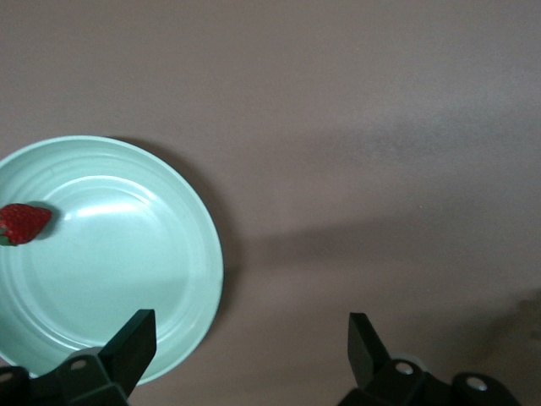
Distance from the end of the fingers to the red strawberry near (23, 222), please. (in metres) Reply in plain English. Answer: From the end effector fingertips to the red strawberry near (23, 222) it is 0.196 metres.
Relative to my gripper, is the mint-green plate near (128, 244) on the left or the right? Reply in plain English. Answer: Relative to the gripper, the mint-green plate near (128, 244) is on the left.
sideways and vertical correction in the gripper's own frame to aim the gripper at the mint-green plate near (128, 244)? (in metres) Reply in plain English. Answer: In the gripper's own frame, pointing the fingers straight at the mint-green plate near (128, 244) calls for a shift of 0.107 metres left and 0.022 metres up.
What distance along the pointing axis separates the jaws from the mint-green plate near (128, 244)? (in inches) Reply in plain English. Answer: Ignoring sideways offset, the mint-green plate near (128, 244) is ahead of the fingertips along the tool axis by 4.1 inches.
